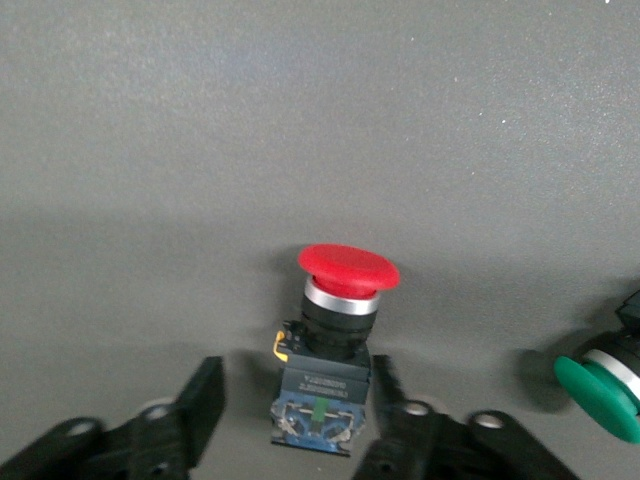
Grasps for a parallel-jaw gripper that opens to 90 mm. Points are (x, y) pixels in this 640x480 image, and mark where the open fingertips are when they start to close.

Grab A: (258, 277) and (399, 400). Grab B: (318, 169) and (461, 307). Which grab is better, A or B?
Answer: A

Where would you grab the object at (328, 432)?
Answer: [[252, 323], [390, 348]]

